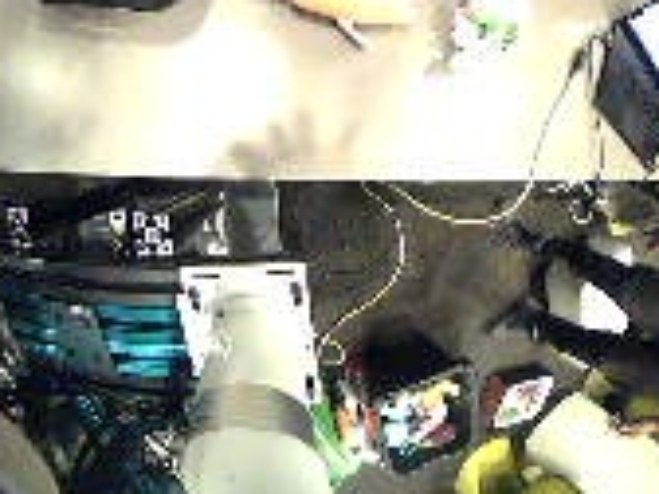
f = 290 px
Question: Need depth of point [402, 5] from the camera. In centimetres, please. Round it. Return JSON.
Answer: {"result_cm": 27}

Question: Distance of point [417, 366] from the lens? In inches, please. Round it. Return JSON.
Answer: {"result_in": 44}

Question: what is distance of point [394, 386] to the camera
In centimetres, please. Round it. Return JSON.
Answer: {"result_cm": 106}

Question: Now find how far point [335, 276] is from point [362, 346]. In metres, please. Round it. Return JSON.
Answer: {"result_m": 0.34}

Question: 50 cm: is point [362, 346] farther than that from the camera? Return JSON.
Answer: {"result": true}

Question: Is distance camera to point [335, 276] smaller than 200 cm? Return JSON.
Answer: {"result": true}

